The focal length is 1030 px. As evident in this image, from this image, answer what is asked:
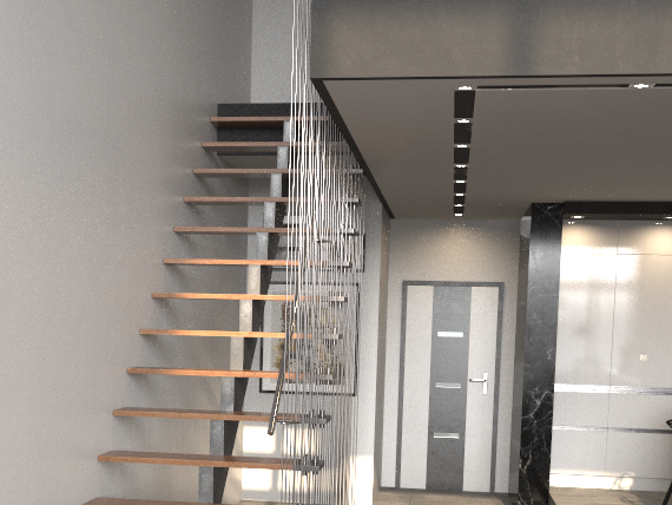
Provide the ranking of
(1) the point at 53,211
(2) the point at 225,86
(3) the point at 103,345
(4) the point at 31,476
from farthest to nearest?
(2) the point at 225,86 → (3) the point at 103,345 → (1) the point at 53,211 → (4) the point at 31,476

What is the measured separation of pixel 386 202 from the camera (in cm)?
898

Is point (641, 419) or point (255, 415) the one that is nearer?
point (255, 415)

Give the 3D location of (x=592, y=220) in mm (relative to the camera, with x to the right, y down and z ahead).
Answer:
(2172, -255, 9060)

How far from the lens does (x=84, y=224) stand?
16.9 ft

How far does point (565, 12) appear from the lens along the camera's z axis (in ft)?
14.7

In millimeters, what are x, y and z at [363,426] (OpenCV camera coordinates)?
(248, 1526, 9025)

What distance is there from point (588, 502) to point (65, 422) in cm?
485

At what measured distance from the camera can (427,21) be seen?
4.54 m

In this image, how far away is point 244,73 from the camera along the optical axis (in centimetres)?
907

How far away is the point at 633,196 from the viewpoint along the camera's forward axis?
27.2 ft

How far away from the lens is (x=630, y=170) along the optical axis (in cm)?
698

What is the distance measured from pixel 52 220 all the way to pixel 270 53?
4.91 meters

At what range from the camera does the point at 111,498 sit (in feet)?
17.2

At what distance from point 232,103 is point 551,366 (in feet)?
11.1

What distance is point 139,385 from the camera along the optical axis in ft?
19.8

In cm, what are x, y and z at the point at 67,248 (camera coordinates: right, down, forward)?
(-128, -2, 493)

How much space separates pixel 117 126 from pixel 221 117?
2.17 m

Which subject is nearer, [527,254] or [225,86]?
[225,86]

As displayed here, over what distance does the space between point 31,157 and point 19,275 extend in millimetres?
526

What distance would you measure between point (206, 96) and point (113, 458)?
3.28 metres

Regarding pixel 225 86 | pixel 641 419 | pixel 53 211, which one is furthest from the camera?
pixel 641 419

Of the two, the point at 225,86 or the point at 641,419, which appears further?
the point at 641,419
